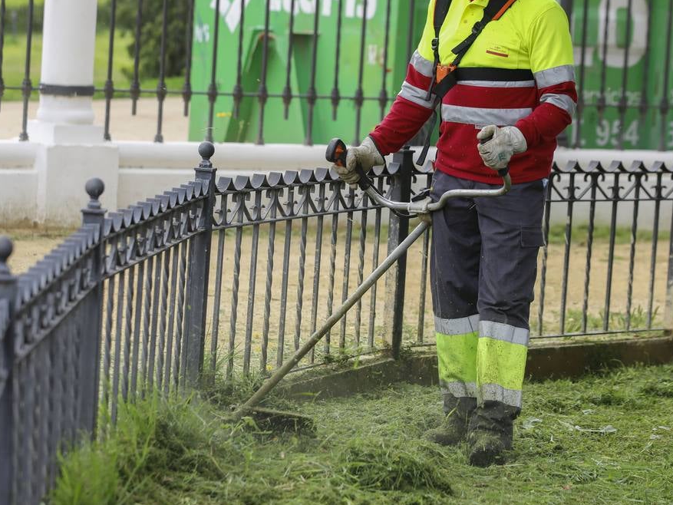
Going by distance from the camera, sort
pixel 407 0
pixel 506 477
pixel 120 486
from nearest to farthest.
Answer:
pixel 120 486 → pixel 506 477 → pixel 407 0

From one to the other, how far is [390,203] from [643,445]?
1.42 metres

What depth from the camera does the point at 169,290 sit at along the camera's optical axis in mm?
8673

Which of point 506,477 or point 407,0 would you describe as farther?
point 407,0

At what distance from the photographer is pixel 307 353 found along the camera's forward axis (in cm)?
1014

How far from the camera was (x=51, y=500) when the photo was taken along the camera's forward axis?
250 inches

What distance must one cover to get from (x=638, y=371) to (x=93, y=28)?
5.06 metres

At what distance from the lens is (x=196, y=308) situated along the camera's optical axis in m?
9.07

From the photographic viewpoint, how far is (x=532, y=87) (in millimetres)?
9003

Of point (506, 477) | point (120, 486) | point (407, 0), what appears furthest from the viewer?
point (407, 0)

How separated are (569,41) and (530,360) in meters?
3.16

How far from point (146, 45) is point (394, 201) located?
25.2 meters

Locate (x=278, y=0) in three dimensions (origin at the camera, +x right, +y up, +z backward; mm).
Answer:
(-443, 1914, -19009)

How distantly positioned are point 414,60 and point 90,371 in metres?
2.73

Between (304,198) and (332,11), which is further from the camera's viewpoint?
(332,11)

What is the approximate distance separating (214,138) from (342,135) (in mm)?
1013

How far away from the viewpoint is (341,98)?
1721 cm

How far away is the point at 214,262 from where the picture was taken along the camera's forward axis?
15.0 m

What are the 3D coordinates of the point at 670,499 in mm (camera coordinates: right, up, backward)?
(1137, -841, -8540)

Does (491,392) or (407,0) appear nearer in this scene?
(491,392)

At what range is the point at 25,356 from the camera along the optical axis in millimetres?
5720

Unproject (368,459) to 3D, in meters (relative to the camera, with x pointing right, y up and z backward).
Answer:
(0.10, -0.66, -8.02)

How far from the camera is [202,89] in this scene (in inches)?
827
